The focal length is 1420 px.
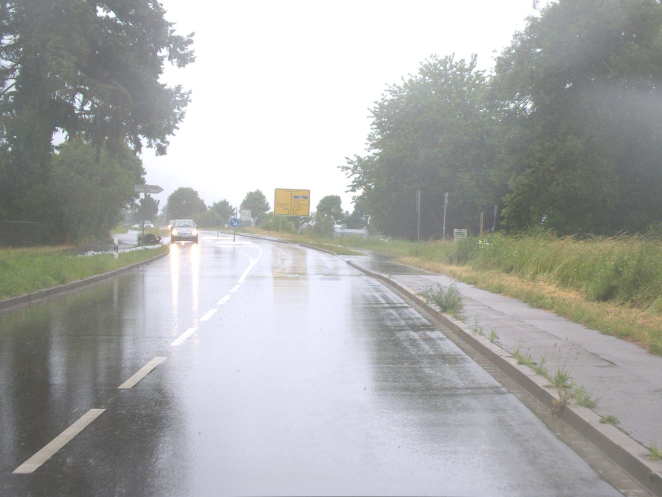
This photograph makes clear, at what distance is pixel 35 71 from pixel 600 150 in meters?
26.8

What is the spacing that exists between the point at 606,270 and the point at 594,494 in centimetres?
1813

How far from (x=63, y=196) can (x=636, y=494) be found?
5567 centimetres

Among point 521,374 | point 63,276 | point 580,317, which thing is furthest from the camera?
point 63,276

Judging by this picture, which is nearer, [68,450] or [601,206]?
[68,450]

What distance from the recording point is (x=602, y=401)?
11385mm

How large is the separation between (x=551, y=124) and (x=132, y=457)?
60872mm

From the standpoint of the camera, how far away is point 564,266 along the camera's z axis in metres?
29.9

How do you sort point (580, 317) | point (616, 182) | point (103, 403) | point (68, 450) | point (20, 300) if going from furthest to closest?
point (616, 182)
point (20, 300)
point (580, 317)
point (103, 403)
point (68, 450)

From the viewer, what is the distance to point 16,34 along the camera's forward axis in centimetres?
6282

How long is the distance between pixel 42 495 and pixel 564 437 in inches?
178

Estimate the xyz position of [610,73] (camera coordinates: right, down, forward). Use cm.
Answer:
(1354, -843, 6868)

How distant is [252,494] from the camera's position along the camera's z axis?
8.08m

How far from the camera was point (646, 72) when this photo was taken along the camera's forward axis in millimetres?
64620

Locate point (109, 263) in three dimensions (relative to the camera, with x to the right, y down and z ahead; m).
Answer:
(-5.99, 0.39, 38.32)

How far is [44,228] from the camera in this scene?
5878cm

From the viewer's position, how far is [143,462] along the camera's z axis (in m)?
9.16

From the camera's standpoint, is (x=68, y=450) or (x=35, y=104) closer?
(x=68, y=450)

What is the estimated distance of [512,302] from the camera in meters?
25.6

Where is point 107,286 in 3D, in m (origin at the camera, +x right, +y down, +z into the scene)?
(-5.96, 1.00, 37.87)

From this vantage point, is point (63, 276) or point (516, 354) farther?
point (63, 276)

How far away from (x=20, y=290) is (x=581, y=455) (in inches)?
708

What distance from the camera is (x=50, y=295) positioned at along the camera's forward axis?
27.7 metres
